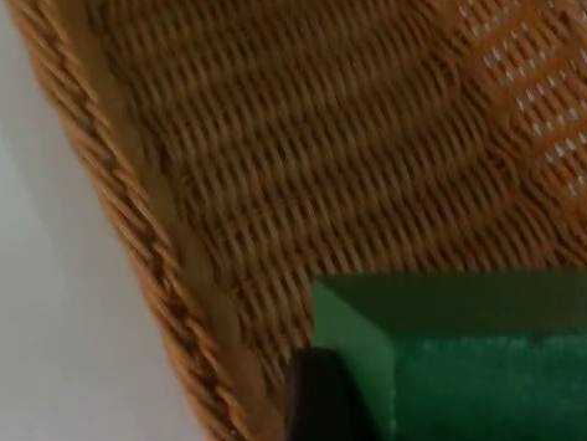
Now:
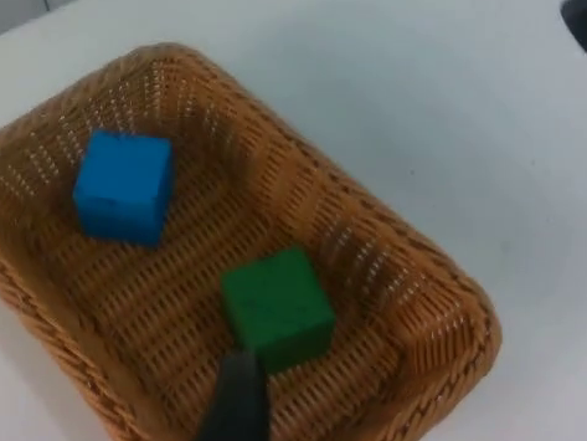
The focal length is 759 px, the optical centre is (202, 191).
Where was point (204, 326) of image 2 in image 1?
[322, 207]
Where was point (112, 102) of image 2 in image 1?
out of view
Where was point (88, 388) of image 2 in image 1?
[151, 274]
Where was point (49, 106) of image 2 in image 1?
out of view
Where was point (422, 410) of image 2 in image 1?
out of view
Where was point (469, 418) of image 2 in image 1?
out of view
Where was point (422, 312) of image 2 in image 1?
out of view
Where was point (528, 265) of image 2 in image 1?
out of view
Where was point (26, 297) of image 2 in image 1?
[82, 96]
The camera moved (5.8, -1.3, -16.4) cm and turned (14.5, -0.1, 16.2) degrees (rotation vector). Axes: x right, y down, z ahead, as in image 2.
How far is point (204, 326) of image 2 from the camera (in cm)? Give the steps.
Same point in image 1: (322, 207)
Lens distortion: small
Corrected for the turn = (322, 207) rotated by (-14.5, 0.1, -16.2) degrees = (355, 366)
Shift in x = 355 - 204 = 151 px
Pixels from centre = 355 - 202 = 153 px
Depth = (focal length * move right - pixels from centre * move ahead) / shift = (759 * 5.8 - 153 * (-16.4)) / 151 = (4402.2 - (-2509.2)) / 151 = 6911.4 / 151 = 45.8 cm
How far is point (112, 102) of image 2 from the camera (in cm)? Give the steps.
Same point in image 1: out of view, so can't triangulate
Estimated depth: about 50.7 cm
